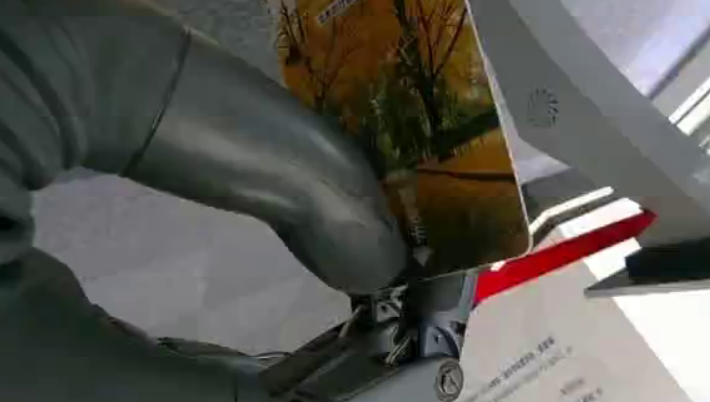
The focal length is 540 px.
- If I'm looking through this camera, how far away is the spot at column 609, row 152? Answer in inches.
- Approx. 46.5 inches.
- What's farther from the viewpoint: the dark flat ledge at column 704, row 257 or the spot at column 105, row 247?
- The spot at column 105, row 247.
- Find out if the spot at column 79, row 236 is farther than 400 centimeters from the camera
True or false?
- False.
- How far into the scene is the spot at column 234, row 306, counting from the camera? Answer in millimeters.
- Approx. 2951 millimeters.
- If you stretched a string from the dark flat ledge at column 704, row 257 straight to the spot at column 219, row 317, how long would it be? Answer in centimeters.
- Approx. 247.2 centimeters.
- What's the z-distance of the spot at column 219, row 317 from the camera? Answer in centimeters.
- Approx. 294.8 centimeters.
